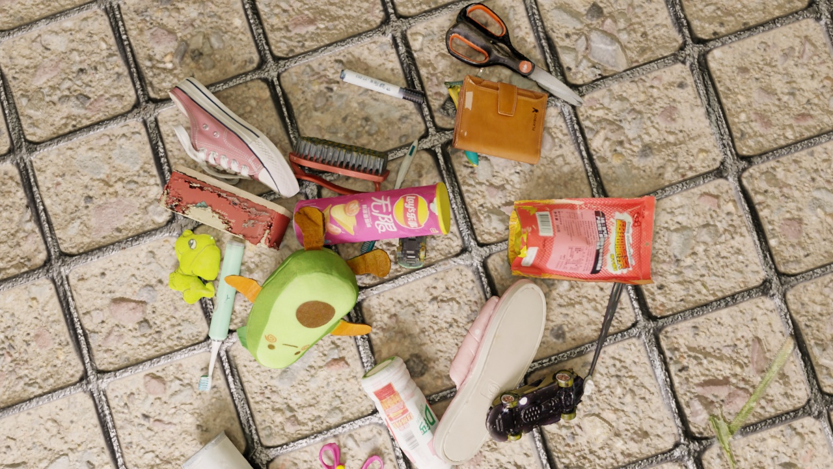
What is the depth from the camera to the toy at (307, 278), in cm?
82.6
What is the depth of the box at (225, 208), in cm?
84.8
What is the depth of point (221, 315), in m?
0.86
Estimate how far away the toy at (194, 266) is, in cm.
87.8
